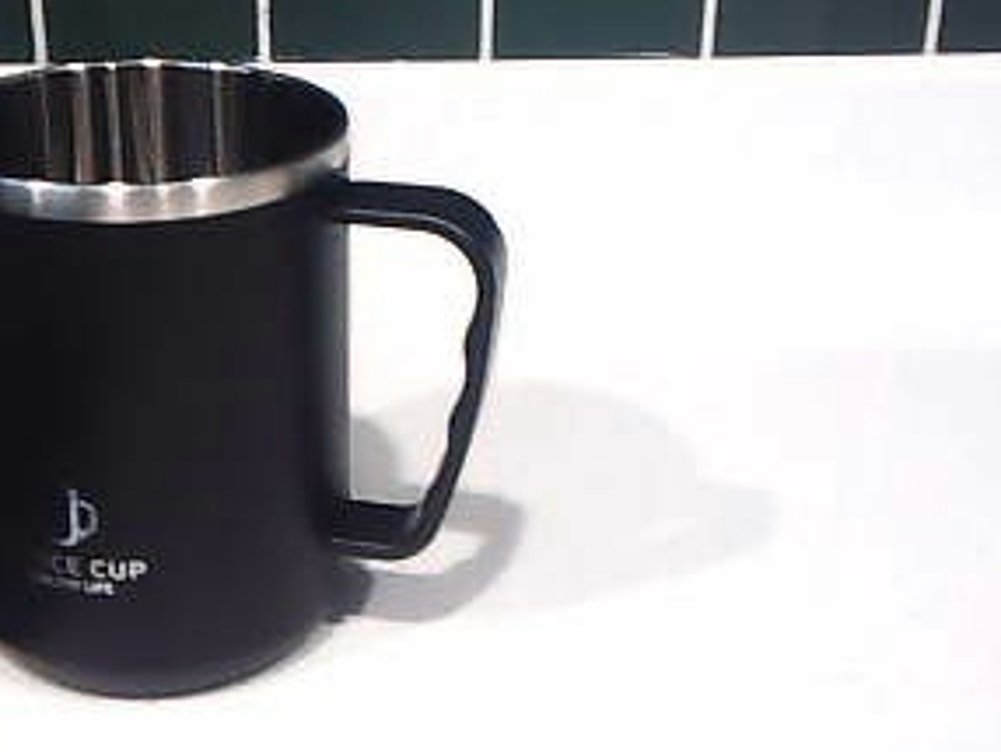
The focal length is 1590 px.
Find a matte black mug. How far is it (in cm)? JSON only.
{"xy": [148, 382], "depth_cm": 29.1}
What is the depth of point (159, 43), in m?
0.55
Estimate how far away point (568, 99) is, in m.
0.55
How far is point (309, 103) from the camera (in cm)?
32.7
